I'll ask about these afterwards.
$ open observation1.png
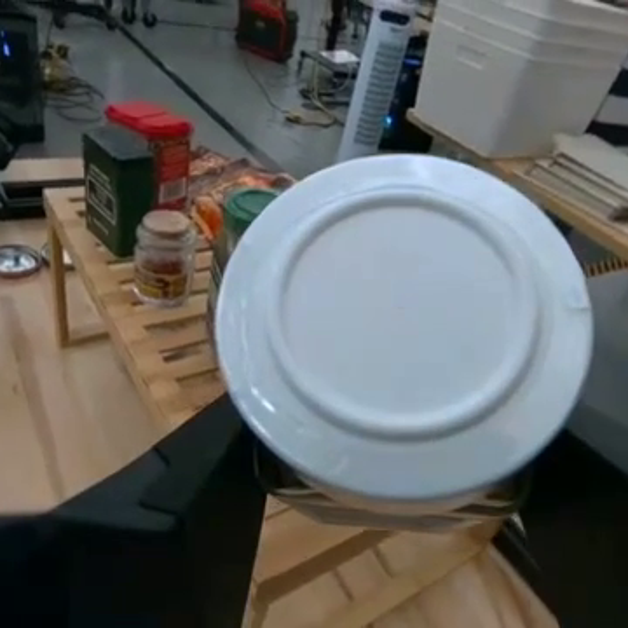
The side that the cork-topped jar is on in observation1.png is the left.
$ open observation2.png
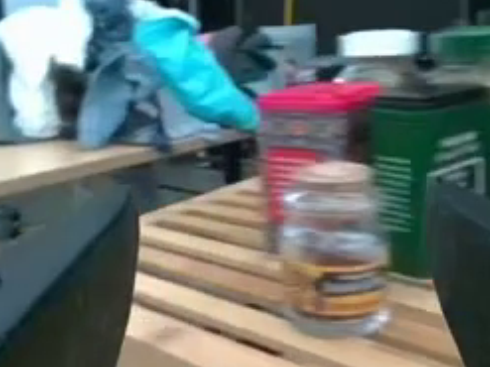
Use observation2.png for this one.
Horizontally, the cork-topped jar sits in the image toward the right.
